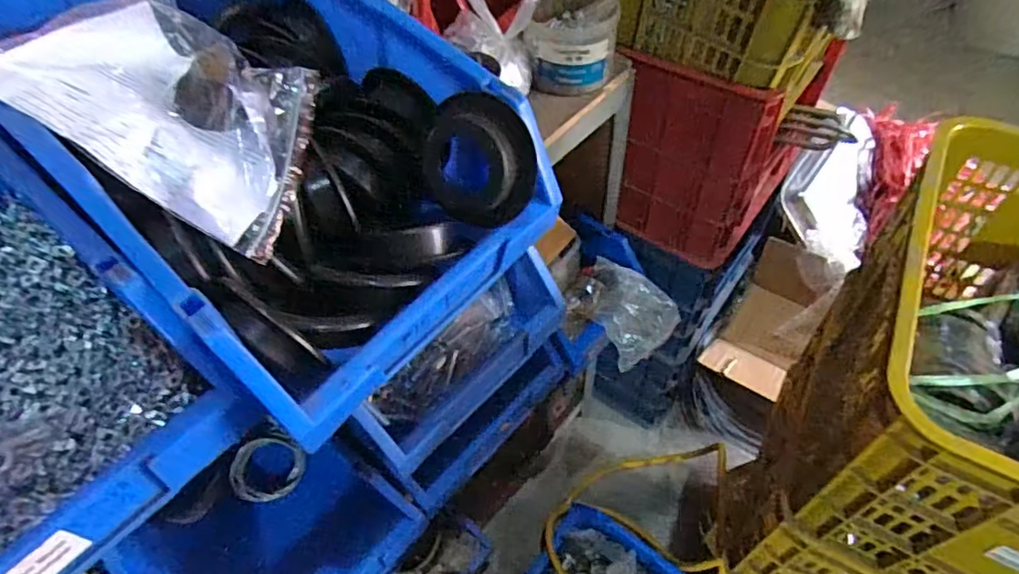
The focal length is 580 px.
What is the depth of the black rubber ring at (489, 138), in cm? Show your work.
Endpoints: (479, 91), (479, 227)
Actual span ≈ 11.2 cm
Apparent span = 227 - 91 = 136 px
Depth = focal length * actual span / apparent span = 580 * 11.2 / 136 = 47.8 cm
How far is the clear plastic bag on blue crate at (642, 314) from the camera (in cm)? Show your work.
Endpoints: (621, 265), (621, 372)
Actual span ≈ 17.3 cm
Apparent span = 372 - 265 = 107 px
Depth = focal length * actual span / apparent span = 580 * 17.3 / 107 = 93.8 cm
